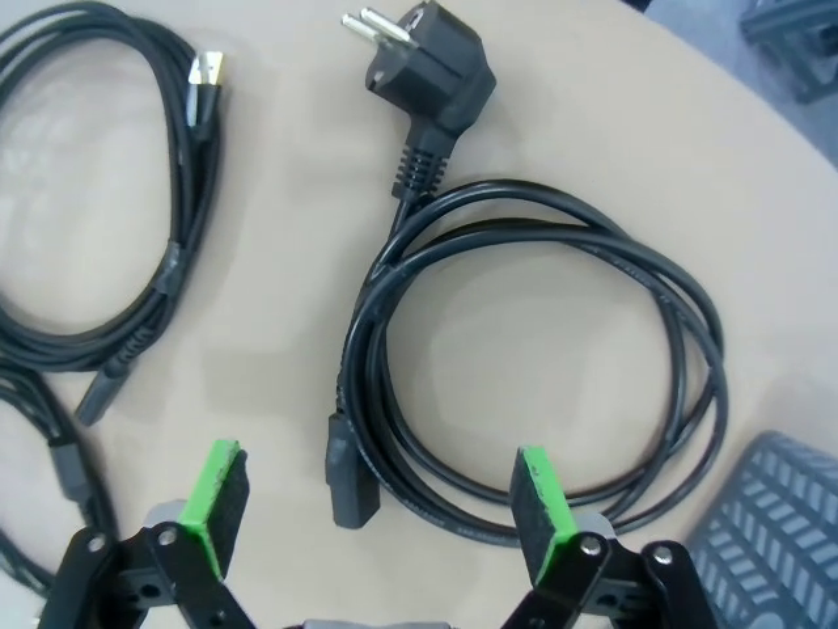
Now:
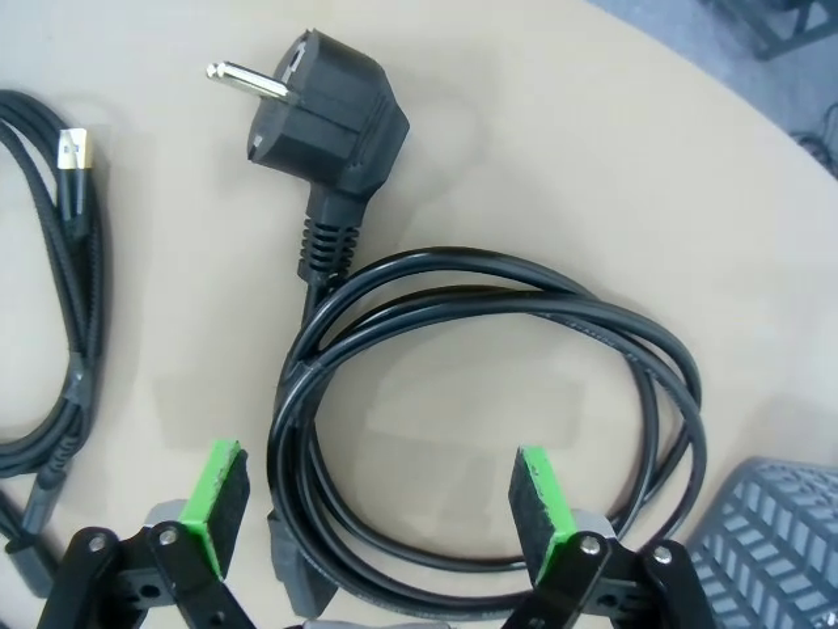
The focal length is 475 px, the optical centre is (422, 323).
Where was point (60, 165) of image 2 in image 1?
[193, 81]
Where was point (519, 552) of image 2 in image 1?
hidden
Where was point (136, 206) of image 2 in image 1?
[254, 126]
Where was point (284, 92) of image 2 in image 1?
[407, 38]
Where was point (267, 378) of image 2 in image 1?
[349, 286]
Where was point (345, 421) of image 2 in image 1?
[413, 333]
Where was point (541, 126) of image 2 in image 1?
[597, 101]
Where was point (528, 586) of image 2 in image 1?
hidden
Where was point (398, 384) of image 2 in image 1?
[464, 303]
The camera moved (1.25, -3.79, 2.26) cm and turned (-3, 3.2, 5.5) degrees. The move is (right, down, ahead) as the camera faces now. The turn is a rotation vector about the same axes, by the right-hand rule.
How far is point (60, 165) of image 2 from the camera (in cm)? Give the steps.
In image 1: (193, 81)
Lens distortion: too large to triangulate
Depth by eye ≈ 11.1 cm
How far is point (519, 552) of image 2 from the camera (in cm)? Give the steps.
In image 1: hidden, so can't triangulate
Depth by eye ≈ 18.4 cm
